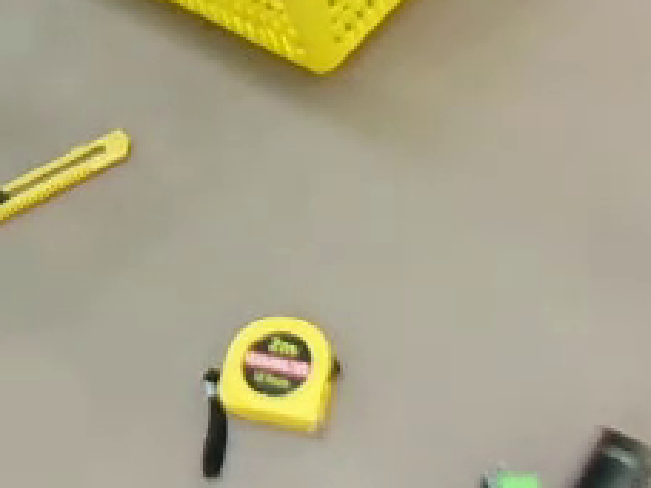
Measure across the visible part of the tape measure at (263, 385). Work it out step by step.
Actual size ≈ 7.4 cm
Endpoints: (210, 410), (332, 354)
Apparent size = √((332 - 210)² + (410 - 354)²) = 134 px
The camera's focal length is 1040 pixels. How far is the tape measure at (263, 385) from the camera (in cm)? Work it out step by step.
Depth = focal length × actual size / apparent size = 1040 × 7.4 / 134 = 57.4 cm
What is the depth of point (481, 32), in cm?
67.0
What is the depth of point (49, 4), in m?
0.818
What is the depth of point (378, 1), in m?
0.659
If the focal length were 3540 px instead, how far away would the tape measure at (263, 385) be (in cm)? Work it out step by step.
Depth = focal length × actual size / apparent size = 3540 × 7.4 / 134 = 195.5 cm
